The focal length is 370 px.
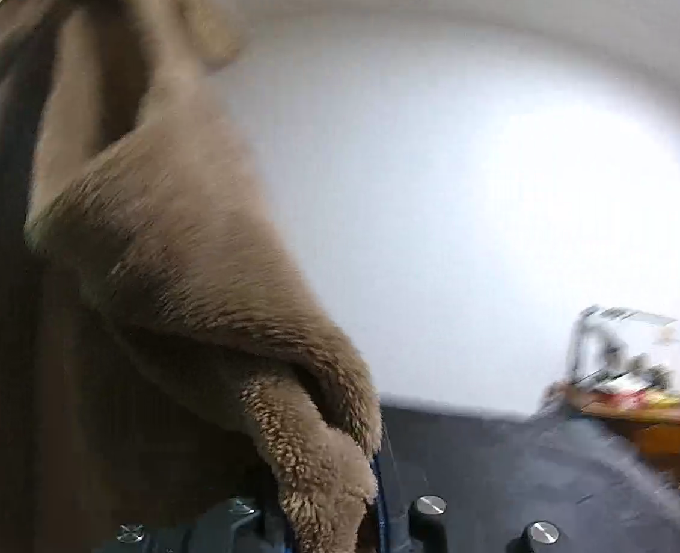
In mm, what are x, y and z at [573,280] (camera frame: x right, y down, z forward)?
(1198, -23, 1634)

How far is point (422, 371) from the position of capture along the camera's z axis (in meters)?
1.682

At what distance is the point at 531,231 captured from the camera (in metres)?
1.691

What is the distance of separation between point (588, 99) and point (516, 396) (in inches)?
72.34

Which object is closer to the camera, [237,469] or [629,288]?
[237,469]

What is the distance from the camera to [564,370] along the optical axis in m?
1.598

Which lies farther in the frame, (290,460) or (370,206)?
(370,206)

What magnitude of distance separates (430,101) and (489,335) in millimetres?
1272

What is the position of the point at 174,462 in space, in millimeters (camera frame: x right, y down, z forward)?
(-46, 50, 85)

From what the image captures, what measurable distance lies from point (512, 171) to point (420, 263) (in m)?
0.720

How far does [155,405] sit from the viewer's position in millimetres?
88

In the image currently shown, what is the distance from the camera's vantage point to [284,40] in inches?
78.52

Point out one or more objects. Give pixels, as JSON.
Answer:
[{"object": "dark sheet", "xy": [602, 490]}, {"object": "fleece", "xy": [139, 250]}]

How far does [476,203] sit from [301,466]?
1.861 meters

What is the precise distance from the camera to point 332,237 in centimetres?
181.4

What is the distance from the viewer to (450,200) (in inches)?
69.38

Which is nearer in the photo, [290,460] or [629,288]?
[290,460]

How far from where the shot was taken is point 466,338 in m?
1.677
